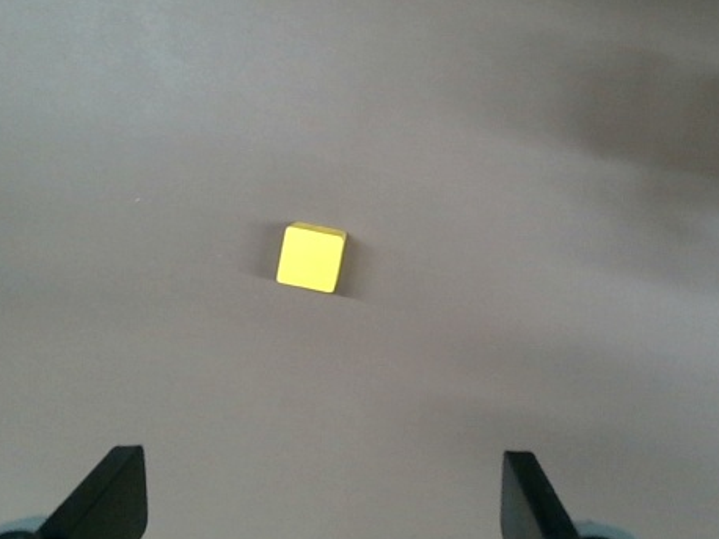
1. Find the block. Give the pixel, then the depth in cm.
(311, 258), 52 centimetres
